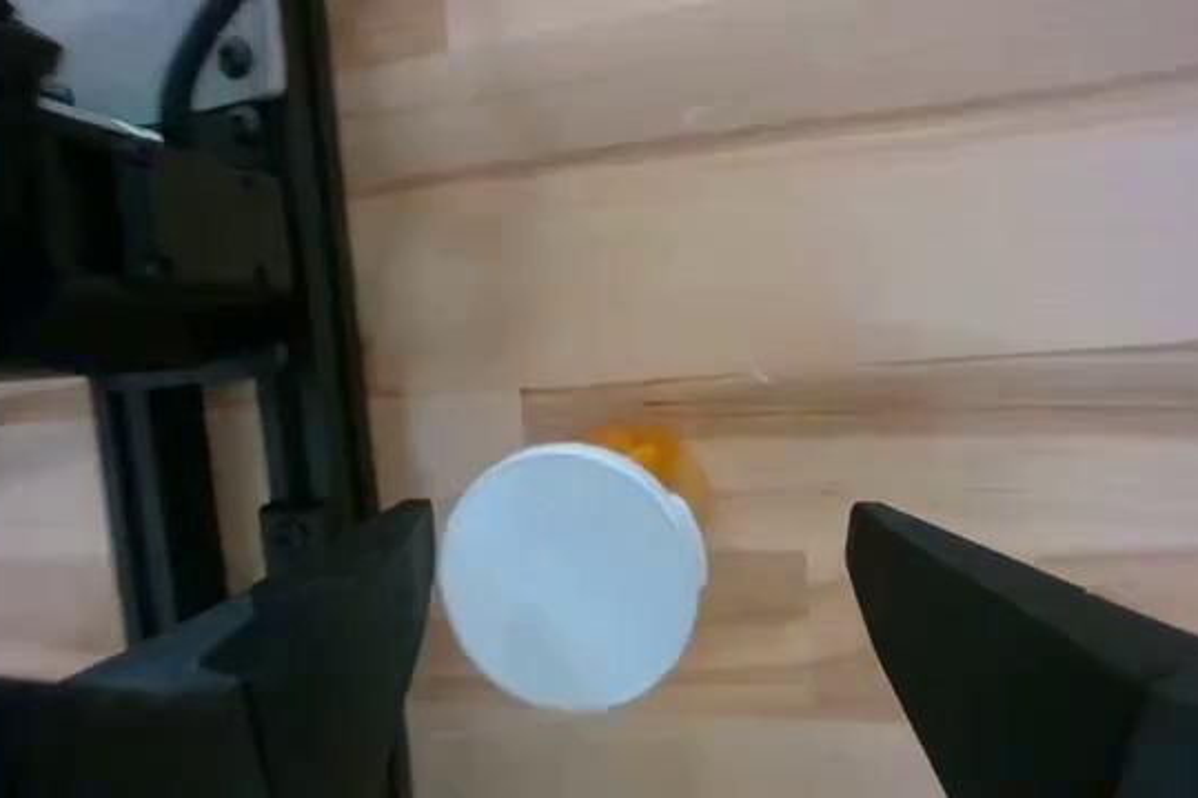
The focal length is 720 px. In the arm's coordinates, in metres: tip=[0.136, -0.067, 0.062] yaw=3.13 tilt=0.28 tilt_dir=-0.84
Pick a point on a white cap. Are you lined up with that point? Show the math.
White cap: at (573, 577)
Where the gripper would land: (651, 512)
Error right in the image ≈ -0.014 m
Error up in the image ≈ -0.013 m
Image right, in the arm's axes = (cos(yaw), sin(yaw)) = (cos(3.13), sin(3.13)) = (-1.000, 0.012)
Image up, in the arm's axes = (-sin(yaw), cos(yaw)) = (-0.012, -1.000)
Move = error right × image right + error up × image up = -0.014 × (-1.000, 0.012) + (-0.013) × (-0.012, -1.000) = (0.014, 0.013) m
Target = tip + move = (0.136, -0.067) + (0.014, 0.013) = (0.150, -0.054) m
Length of the move = √(0.014² + 0.013²) = 0.019 m
Lined up (within 0.02 m)? 0.019 < 0.02, so yes
